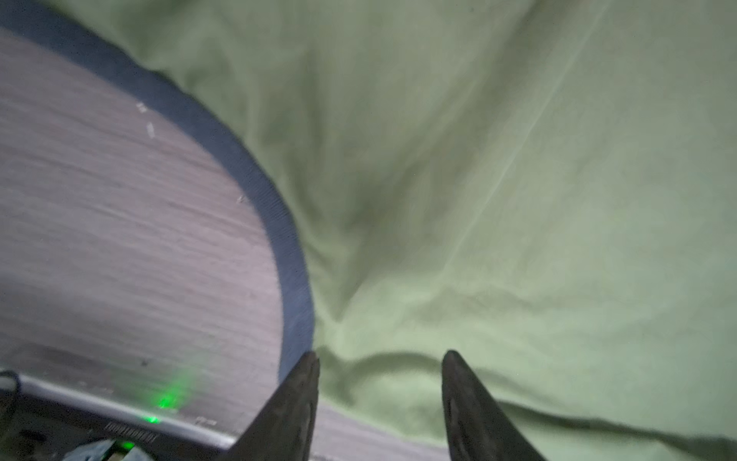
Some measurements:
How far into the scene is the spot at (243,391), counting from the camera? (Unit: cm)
17.3 cm.
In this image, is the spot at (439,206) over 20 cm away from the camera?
No.
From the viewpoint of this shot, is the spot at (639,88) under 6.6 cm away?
No.
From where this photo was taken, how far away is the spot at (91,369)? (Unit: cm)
16.8 cm.
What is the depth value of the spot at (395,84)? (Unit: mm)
129 mm.
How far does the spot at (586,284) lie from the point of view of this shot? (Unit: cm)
14.8 cm.
